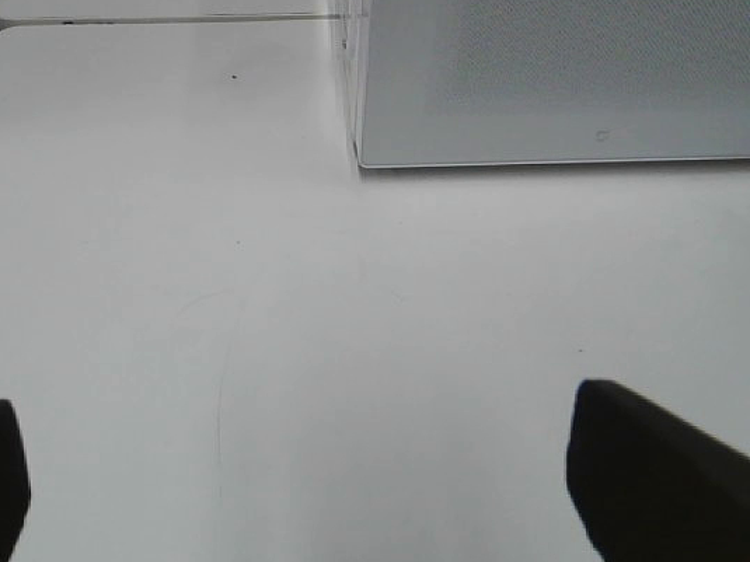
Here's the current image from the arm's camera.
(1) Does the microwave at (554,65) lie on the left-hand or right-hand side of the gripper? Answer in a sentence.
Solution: I'd say right.
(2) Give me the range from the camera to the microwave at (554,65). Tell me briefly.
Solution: Somewhere near 18.2 in.
